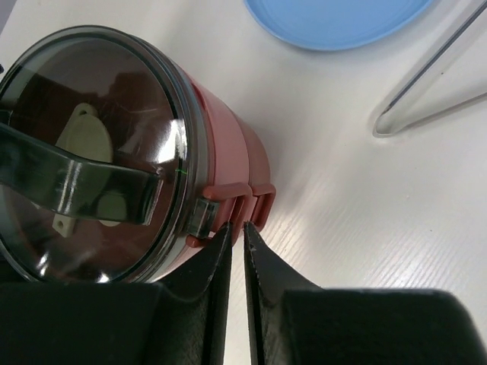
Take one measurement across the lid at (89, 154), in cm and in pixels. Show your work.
True size ≈ 8.5 cm
Opposite edges: (9, 154), (186, 154)
Apparent size = 186 - 9 = 177 px
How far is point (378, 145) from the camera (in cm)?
27.7
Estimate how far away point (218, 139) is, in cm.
16.3
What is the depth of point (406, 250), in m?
0.27
